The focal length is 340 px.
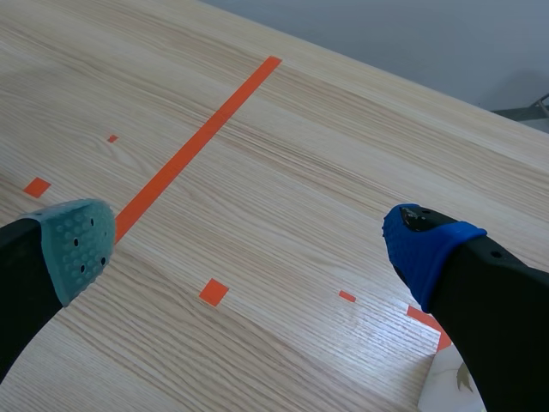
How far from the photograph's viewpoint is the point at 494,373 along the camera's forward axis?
0.073 meters

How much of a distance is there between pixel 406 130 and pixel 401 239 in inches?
14.43

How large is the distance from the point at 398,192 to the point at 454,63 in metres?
1.138

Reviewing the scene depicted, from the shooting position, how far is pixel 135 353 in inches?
10.71

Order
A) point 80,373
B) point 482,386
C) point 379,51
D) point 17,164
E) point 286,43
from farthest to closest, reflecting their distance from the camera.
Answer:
point 379,51
point 286,43
point 17,164
point 80,373
point 482,386

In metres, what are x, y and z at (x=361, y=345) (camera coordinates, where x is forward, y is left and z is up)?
(0.292, -0.071, -0.123)

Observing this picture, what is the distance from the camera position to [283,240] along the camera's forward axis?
0.338 metres

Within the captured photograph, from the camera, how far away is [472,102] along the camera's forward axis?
142.2 centimetres

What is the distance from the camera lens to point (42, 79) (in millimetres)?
426

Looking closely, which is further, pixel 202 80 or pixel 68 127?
pixel 202 80

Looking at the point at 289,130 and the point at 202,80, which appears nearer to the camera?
the point at 289,130

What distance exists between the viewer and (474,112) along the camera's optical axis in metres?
0.460

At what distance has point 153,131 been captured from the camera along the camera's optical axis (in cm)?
39.5

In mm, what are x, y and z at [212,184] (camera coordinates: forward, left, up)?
(364, 73, 21)

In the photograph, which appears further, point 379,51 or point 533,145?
point 379,51

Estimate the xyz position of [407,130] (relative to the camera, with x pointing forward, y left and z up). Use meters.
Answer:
(0.432, -0.165, 0.095)

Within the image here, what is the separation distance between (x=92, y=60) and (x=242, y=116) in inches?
8.95

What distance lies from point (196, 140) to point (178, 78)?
0.369 feet

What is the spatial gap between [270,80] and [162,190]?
21.9 centimetres

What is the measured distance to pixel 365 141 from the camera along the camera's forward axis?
1.368 feet

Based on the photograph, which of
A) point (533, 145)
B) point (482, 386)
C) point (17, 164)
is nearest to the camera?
point (482, 386)

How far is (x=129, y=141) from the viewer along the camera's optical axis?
385 millimetres

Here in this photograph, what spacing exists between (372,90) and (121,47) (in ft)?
1.179
